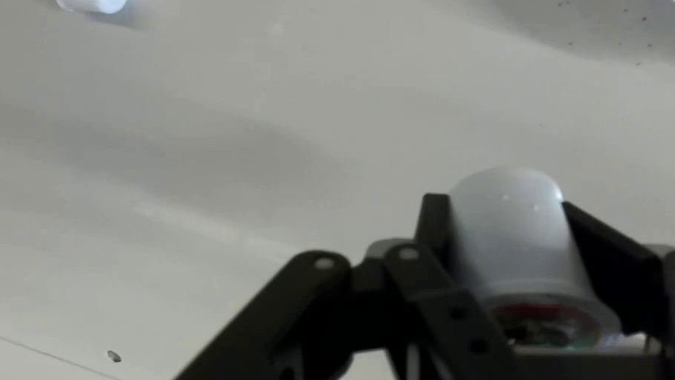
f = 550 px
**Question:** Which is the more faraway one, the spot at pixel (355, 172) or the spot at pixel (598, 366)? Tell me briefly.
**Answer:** The spot at pixel (355, 172) is the more distant one.

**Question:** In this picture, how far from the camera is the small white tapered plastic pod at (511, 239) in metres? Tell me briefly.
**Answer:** It's about 0.136 m away.

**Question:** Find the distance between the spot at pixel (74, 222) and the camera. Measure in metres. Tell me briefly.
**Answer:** The camera is 0.415 m from the spot at pixel (74, 222).

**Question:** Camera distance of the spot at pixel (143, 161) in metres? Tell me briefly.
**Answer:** Depth: 0.362 m.

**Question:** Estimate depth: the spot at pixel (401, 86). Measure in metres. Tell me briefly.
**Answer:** About 0.278 m from the camera.

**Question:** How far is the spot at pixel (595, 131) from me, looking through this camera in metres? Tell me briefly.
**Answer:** 0.256 m, roughly.

